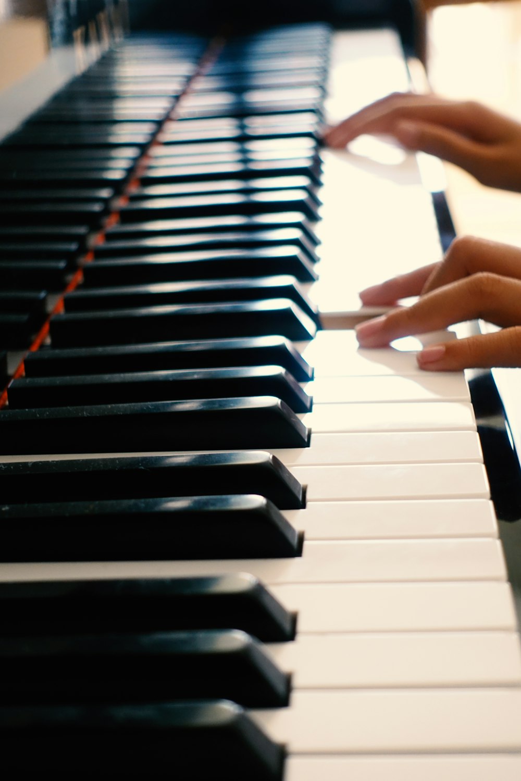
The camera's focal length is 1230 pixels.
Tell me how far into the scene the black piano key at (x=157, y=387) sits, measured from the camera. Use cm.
36.8 cm or so.
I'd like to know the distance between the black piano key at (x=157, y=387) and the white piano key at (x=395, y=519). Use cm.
I get 8.7 cm.
